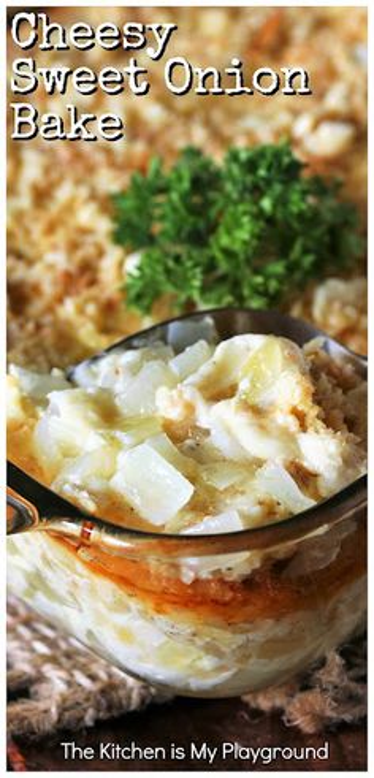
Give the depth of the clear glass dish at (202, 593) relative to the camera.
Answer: 0.47 meters
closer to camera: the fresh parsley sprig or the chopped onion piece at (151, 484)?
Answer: The chopped onion piece
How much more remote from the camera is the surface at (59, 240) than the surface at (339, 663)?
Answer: 0.11 meters
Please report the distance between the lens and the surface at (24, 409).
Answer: 0.51 meters
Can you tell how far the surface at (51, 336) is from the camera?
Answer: 0.60 meters
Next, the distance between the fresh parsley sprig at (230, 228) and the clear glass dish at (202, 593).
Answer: 0.17 meters
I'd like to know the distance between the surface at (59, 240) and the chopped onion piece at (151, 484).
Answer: 0.18 meters
